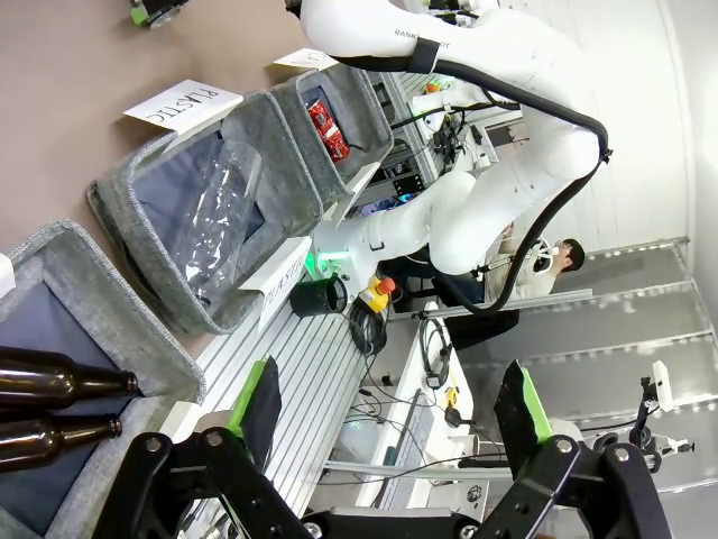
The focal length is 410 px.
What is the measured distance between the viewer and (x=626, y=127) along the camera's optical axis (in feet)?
7.789

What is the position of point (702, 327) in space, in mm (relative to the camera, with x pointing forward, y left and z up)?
(2198, -2517, -379)

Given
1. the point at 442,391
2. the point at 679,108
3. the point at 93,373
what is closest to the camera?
the point at 93,373

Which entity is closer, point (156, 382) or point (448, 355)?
point (156, 382)

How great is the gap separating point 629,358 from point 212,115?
2958mm

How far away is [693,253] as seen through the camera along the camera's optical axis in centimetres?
247.8

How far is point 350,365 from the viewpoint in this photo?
3.474 feet

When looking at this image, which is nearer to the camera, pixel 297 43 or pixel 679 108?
pixel 297 43

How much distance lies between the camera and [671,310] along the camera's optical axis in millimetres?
2438

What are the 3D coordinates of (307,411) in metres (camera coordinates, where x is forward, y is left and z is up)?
(0.882, 0.116, -0.308)

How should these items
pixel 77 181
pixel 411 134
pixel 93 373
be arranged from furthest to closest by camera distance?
pixel 411 134, pixel 77 181, pixel 93 373

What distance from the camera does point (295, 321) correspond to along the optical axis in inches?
35.23

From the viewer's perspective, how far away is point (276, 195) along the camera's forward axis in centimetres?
62.5

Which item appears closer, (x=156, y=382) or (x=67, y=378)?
(x=67, y=378)

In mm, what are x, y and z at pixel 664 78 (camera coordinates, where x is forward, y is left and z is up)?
(2022, -2140, 1382)

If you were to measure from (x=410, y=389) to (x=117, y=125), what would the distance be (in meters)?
0.938

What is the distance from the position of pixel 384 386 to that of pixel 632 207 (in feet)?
9.153

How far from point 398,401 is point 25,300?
0.889 metres

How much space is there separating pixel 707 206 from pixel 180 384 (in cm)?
334.1

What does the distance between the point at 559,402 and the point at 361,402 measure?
1978 millimetres

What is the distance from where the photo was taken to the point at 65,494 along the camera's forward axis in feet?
0.962

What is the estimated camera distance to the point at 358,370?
1.091 m

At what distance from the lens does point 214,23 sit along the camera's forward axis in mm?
572
